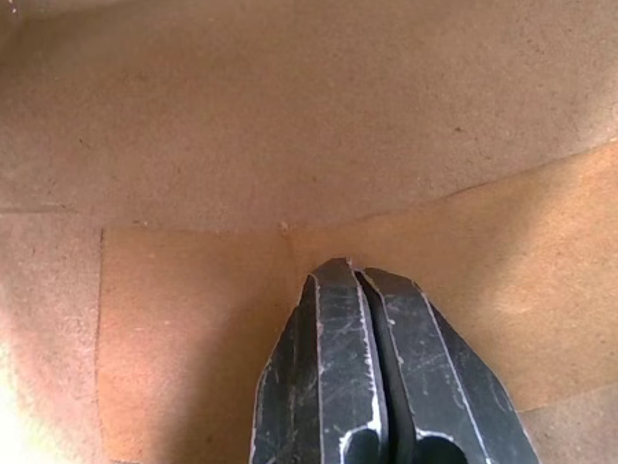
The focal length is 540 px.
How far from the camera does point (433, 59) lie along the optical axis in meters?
0.129

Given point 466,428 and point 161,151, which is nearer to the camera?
point 466,428

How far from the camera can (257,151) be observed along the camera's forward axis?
0.120m

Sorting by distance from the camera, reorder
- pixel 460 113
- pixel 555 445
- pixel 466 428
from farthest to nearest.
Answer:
pixel 460 113 → pixel 555 445 → pixel 466 428

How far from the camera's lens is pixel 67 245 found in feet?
0.357

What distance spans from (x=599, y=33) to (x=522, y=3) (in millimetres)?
20

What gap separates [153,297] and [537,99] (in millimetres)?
94

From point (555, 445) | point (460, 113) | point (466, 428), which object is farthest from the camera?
point (460, 113)

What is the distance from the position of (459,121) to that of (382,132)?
1.8 centimetres

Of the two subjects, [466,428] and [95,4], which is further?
[95,4]

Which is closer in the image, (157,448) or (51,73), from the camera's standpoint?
(157,448)

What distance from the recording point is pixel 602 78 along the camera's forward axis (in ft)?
0.400

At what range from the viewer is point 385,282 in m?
0.082

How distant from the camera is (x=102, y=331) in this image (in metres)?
0.100

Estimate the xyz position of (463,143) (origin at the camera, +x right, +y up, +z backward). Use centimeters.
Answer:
(3.5, 2.0, -12.0)

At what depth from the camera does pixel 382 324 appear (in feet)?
0.246

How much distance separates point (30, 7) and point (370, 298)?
118 mm

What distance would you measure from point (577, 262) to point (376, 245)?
39 mm

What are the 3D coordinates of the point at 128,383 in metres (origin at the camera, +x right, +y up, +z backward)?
(-0.032, -0.027, -0.095)

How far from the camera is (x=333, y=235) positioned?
112 millimetres

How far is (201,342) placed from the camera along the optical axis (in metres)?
0.098

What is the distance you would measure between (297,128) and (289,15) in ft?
0.114

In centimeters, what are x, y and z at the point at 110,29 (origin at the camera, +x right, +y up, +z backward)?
(-5.1, 5.2, -13.6)
